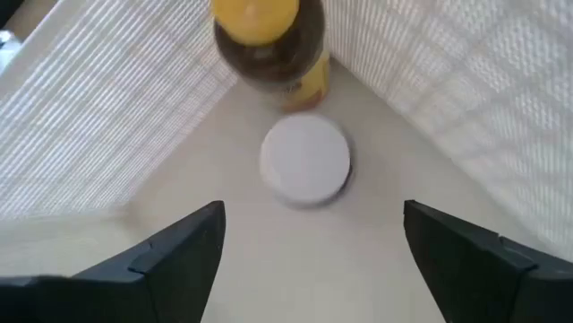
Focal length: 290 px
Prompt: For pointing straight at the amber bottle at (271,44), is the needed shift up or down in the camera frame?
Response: up

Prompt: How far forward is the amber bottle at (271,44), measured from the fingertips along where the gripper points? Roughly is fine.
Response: 0.08 meters

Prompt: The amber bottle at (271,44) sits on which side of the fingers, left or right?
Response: left

